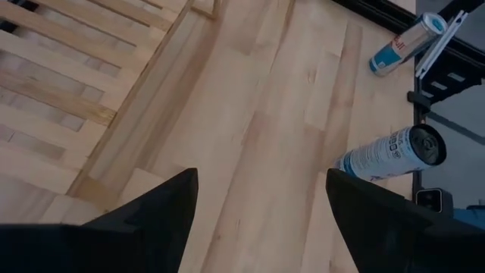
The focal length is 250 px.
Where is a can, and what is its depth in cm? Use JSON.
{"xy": [405, 152], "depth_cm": 29.7}
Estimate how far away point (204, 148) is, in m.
0.383
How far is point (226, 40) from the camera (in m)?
0.469
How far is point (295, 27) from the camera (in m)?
0.533
